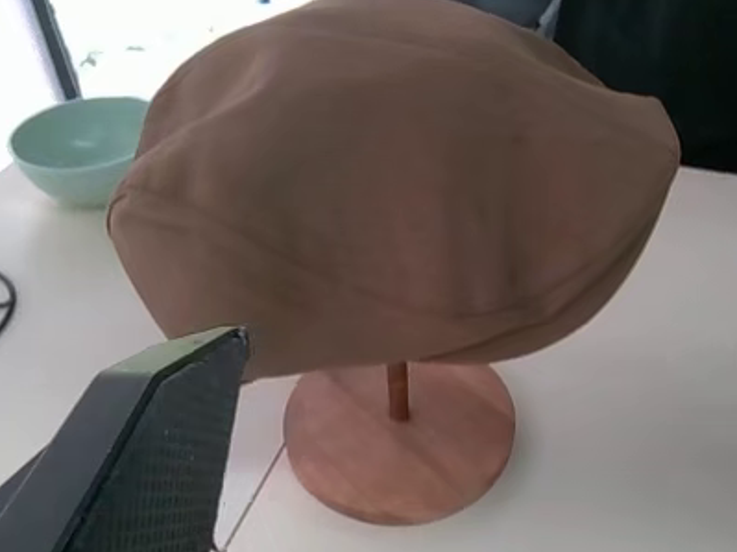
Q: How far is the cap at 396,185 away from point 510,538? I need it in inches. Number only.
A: 8.6
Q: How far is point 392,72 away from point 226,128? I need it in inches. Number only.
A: 2.4
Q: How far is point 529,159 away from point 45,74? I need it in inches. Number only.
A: 36.3
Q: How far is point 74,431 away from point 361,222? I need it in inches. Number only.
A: 7.5
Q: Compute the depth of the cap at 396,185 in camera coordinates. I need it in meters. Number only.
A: 0.256
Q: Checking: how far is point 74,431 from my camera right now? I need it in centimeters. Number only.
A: 7.1
